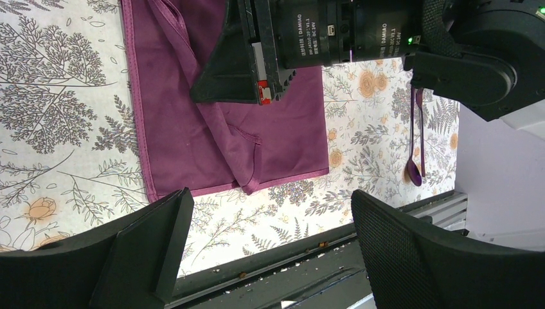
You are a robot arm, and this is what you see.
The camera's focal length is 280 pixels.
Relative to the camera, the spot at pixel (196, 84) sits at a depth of 0.264 m.
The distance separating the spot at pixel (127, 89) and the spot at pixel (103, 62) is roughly 0.030 m.
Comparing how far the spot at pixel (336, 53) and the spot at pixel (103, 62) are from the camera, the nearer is the spot at pixel (336, 53).
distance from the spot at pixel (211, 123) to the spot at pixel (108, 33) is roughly 0.123 m
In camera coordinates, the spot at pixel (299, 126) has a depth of 0.386 m.
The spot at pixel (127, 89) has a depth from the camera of 0.262 m.
